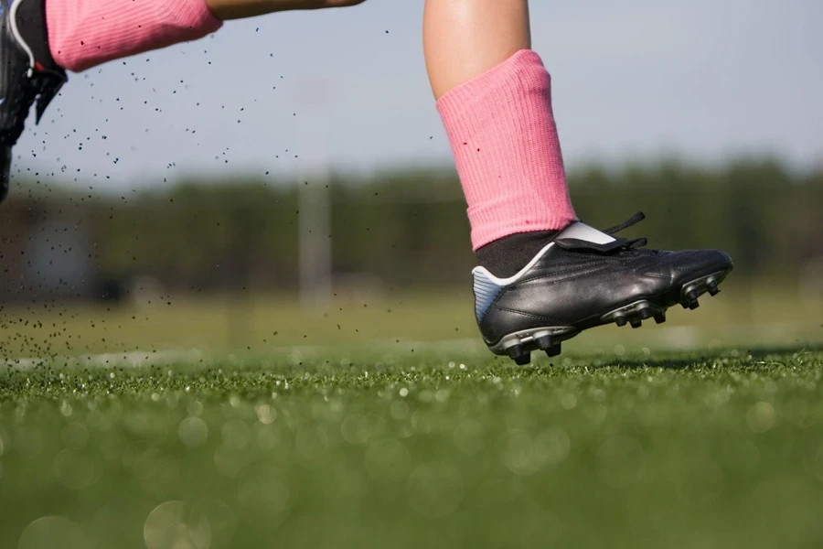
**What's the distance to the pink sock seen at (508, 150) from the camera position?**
Close to 5.0 feet.

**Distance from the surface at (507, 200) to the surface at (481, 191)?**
Approximately 0.1 feet.

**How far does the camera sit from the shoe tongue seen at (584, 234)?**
Estimated at 5.0 feet.

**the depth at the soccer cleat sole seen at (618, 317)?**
Roughly 4.9 feet from the viewpoint.

